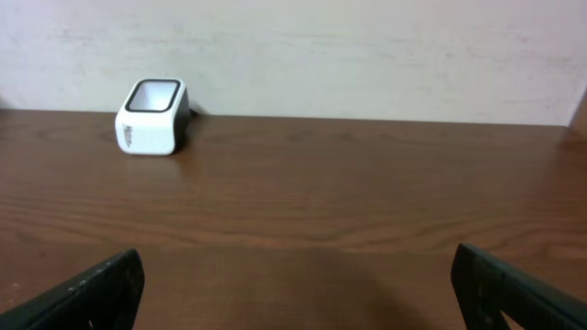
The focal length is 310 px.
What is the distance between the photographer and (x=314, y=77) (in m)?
0.56

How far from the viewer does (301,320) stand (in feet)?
0.81

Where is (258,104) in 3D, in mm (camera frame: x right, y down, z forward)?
(-67, -114, 585)

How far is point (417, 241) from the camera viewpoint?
1.061 feet

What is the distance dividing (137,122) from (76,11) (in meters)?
0.25

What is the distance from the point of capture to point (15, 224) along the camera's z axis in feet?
1.10

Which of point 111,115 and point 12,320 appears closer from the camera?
point 12,320

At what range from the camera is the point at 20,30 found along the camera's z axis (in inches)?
20.69

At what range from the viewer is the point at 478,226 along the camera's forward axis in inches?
13.51

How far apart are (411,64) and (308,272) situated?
0.42 m

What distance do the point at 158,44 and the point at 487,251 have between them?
56.9 cm

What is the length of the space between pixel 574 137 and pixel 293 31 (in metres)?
0.53

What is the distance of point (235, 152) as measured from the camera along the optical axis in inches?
18.84

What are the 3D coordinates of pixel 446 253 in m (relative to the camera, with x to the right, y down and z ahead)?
(0.153, 0.089, 0.309)

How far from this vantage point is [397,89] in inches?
22.15

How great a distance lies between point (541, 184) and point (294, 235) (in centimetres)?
35.4

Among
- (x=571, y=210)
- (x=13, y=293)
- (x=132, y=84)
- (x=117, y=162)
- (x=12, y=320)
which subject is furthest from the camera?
(x=132, y=84)

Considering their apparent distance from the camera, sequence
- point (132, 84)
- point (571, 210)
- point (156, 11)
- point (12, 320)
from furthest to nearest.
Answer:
point (132, 84)
point (156, 11)
point (571, 210)
point (12, 320)

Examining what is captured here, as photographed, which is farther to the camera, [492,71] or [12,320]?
[492,71]

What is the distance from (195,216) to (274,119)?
11.10 inches

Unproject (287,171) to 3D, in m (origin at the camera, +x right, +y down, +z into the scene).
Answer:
(-0.008, 0.009, 0.436)

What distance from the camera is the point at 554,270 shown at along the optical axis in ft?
0.96

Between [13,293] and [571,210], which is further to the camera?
[571,210]
